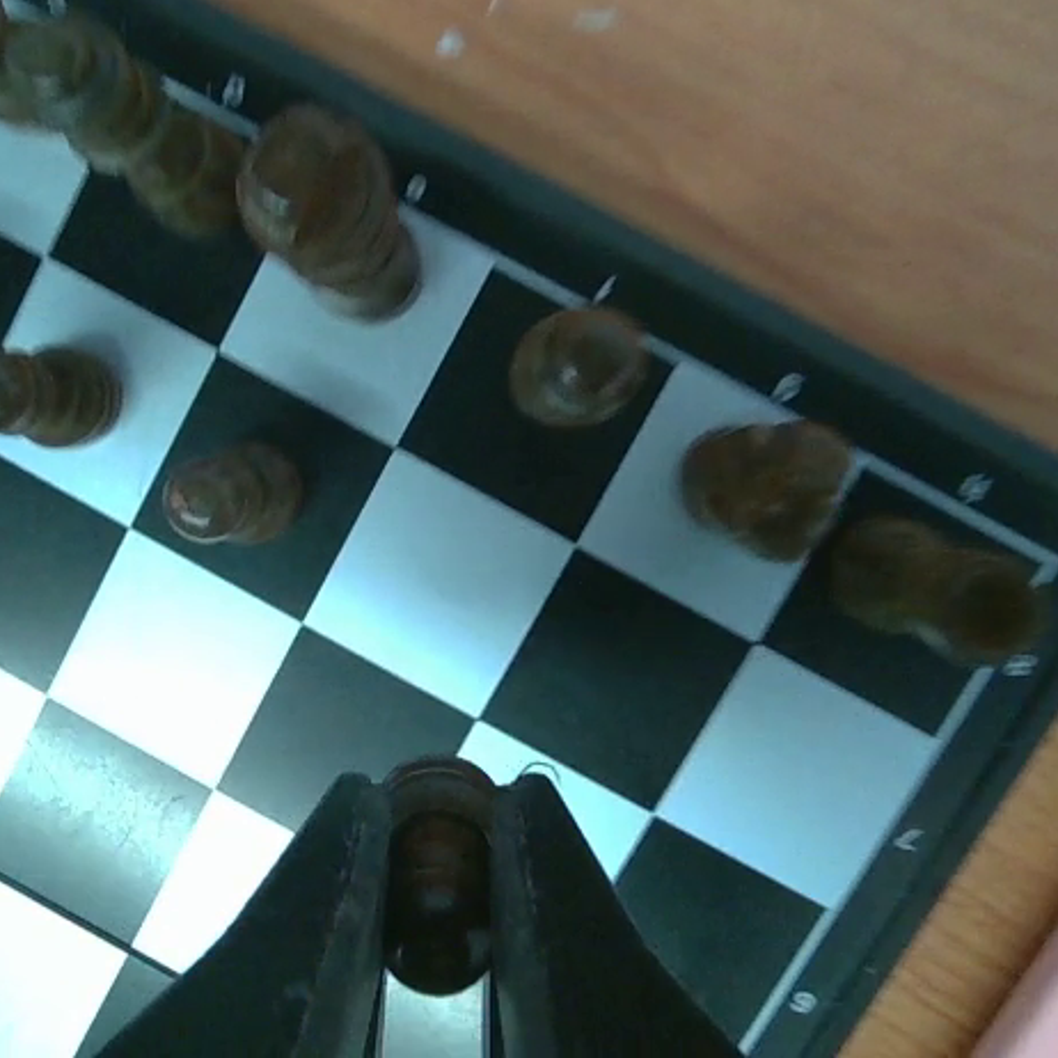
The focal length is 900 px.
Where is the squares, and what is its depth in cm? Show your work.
Location: (415, 578)
Endpoints: (350, 536), (525, 631)
Apparent size = sqrt((525 - 350)^2 + (631 - 536)^2) = 199 px
Actual size: about 3.1 cm
Distance from the camera = focal length * actual size / apparent size = 900 * 3.1 / 199 = 14.0 cm
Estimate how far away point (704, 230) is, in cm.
14.9
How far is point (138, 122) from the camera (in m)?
0.102
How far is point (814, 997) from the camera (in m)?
0.142
